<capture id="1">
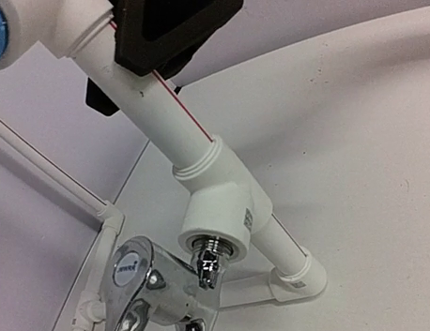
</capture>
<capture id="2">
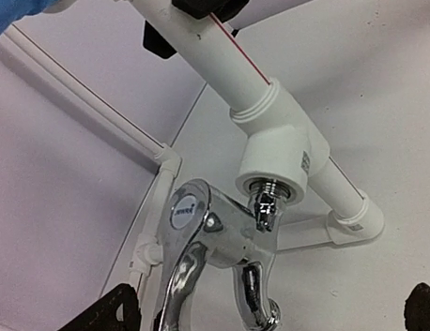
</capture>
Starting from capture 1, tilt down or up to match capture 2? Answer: down
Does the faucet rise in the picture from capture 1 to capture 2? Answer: yes
